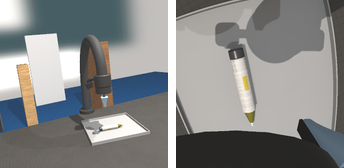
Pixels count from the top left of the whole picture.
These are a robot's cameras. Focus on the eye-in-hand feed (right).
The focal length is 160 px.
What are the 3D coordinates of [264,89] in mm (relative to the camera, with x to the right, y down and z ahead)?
(6, 8, 212)

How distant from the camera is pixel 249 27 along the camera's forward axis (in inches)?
7.23

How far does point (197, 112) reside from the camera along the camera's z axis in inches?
8.32

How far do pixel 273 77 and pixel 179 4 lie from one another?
160mm

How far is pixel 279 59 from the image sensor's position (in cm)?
20.1

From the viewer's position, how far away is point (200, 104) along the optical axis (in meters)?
0.208

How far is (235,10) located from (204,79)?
99mm

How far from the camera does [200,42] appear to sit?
18.1 cm

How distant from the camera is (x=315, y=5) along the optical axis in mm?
183

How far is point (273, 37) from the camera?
19.1 cm

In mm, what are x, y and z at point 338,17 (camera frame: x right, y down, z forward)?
(118, -96, 194)

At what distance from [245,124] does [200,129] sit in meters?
0.070

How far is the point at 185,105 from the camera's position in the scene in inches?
8.09

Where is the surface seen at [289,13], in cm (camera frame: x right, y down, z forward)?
(4.0, -8.9, 18.3)

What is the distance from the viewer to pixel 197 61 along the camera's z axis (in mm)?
188
